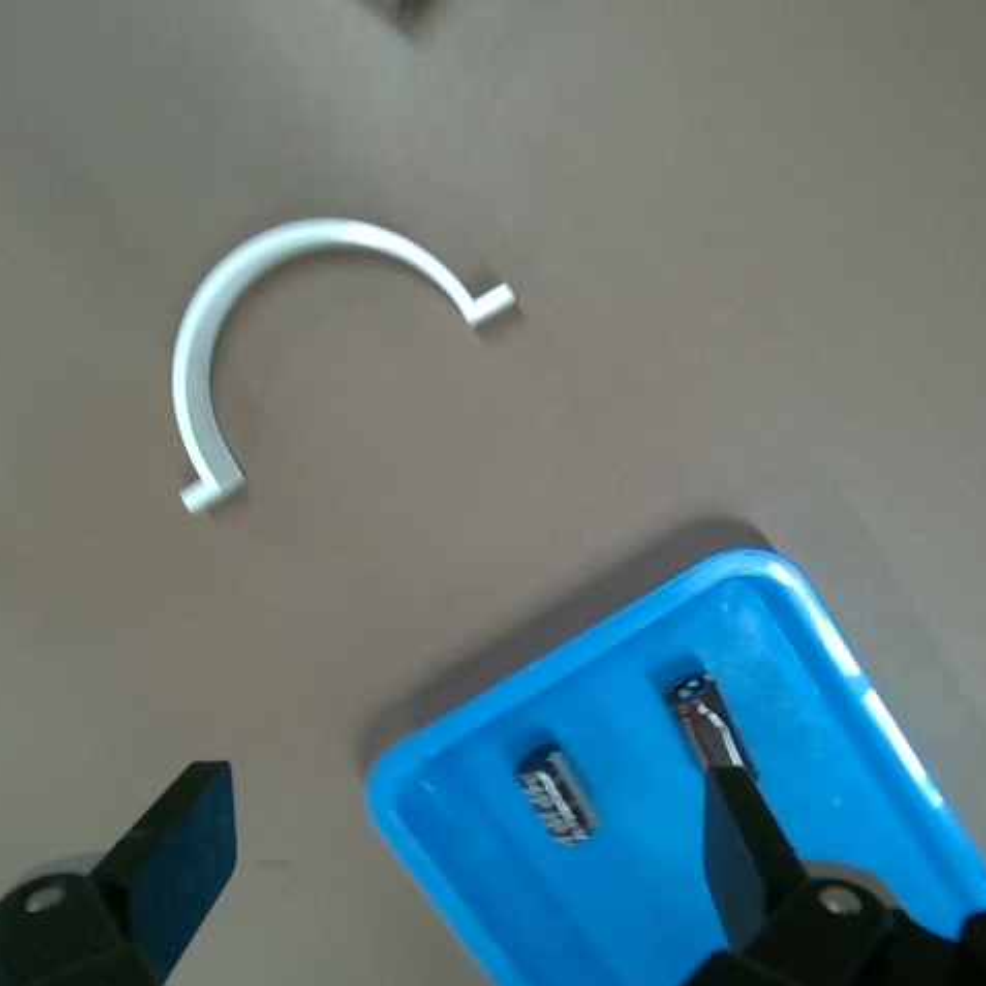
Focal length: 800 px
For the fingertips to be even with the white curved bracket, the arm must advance twenty-four centimetres.
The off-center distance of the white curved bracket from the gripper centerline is ten centimetres left.
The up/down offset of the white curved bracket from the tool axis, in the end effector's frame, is seventeen centimetres up.
